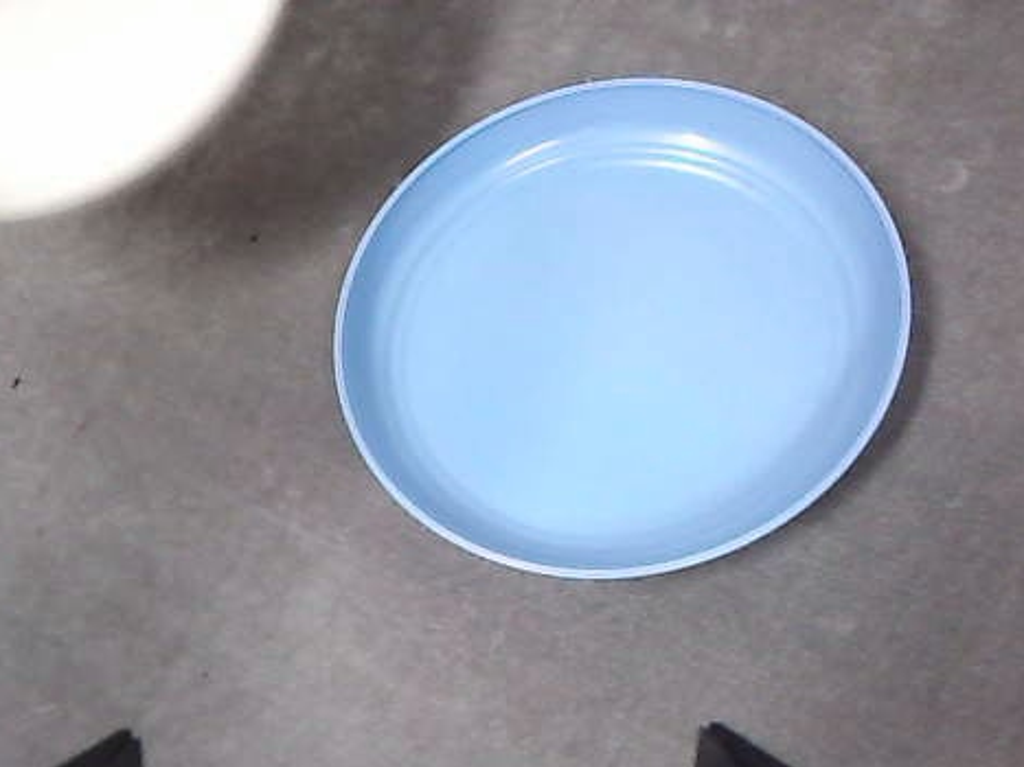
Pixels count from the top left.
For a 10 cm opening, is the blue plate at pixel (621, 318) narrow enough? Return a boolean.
false
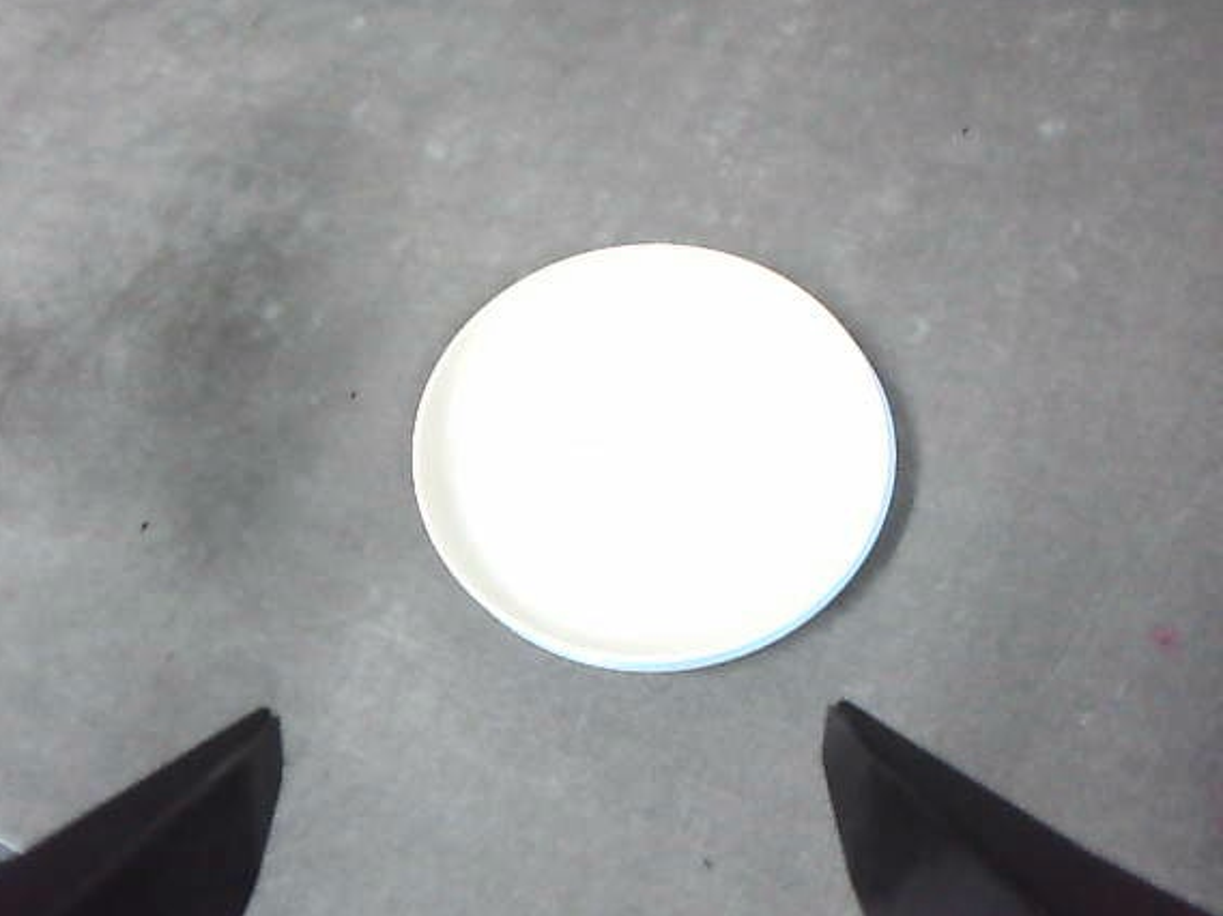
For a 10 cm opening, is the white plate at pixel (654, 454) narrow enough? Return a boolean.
false
